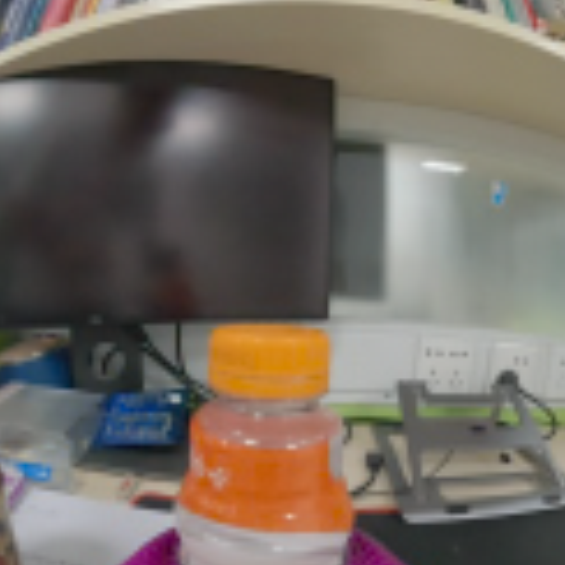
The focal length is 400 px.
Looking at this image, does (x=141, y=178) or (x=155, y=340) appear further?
(x=155, y=340)

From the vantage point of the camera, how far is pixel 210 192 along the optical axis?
452 mm

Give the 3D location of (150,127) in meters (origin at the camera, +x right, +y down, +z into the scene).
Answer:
(-0.146, -0.186, 0.427)

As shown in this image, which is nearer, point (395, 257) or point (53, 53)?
point (53, 53)

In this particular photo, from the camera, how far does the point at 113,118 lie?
1.355ft

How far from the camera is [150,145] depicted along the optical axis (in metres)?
0.429

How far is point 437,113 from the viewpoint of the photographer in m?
0.550

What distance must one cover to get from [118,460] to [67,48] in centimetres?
47.2

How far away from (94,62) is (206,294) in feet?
1.070

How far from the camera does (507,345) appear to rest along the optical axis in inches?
20.54

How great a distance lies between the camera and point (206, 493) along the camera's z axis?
96 millimetres

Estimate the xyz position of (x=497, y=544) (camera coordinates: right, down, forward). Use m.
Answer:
(0.195, 0.213, 0.258)

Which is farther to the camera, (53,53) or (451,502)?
(53,53)

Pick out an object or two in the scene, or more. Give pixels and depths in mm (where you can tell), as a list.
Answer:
- dark monitor (122,196): 425 mm
- bookshelf (317,11)

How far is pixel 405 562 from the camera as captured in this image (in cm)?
24.8

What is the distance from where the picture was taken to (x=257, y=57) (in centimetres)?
43.5

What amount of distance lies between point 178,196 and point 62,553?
1.229 ft

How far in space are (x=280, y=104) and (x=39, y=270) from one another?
1.128ft
